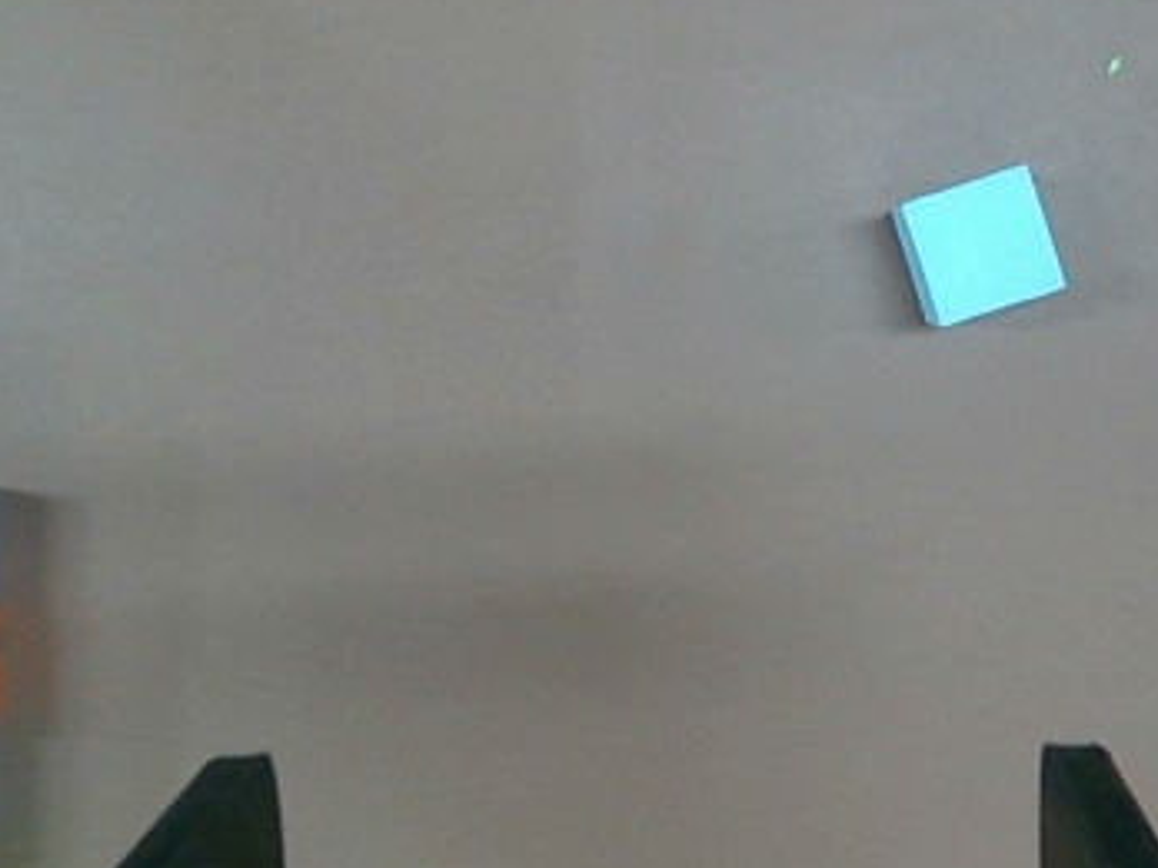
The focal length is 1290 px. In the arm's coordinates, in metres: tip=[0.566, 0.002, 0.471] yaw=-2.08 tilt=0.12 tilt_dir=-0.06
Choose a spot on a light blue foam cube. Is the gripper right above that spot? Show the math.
Light blue foam cube: pixel (979, 247)
Spot straight below the gripper: (767, 420)
Offset right in the image ≈ 0.096 m
Offset up in the image ≈ 0.081 m
Image right, in the arm's axes = (cos(yaw), sin(yaw)) = (cos(-2.08), sin(-2.08)) = (-0.487, -0.873)
Image up, in the arm's axes = (-sin(yaw), cos(yaw)) = (0.873, -0.487)
Move = offset right × image right + offset up × image up = 0.096 × (-0.487, -0.873) + 0.081 × (0.873, -0.487) = (0.024, -0.123) m
Target = tip + move = (0.566, 0.002) + (0.024, -0.123) = (0.590, -0.121) m
Distance to move = √(0.024² + (-0.123)²) = 0.125 m
Lined up (within 0.02 m)? 0.125 ≥ 0.02, so no
